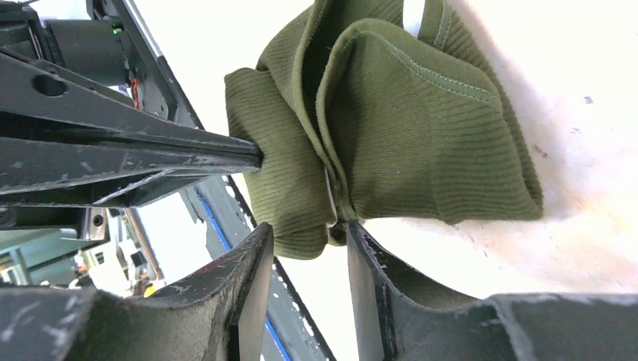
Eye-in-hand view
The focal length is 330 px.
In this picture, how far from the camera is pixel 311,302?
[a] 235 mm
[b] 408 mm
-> [a] 235 mm
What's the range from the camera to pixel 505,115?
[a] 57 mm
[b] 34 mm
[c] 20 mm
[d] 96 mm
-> [d] 96 mm
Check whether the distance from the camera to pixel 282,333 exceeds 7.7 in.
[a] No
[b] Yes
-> [b] Yes
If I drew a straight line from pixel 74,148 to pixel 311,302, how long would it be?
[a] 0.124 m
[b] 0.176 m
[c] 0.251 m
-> [b] 0.176 m
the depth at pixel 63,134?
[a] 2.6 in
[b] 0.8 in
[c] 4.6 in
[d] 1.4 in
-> [c] 4.6 in
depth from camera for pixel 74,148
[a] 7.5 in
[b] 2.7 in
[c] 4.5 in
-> [c] 4.5 in
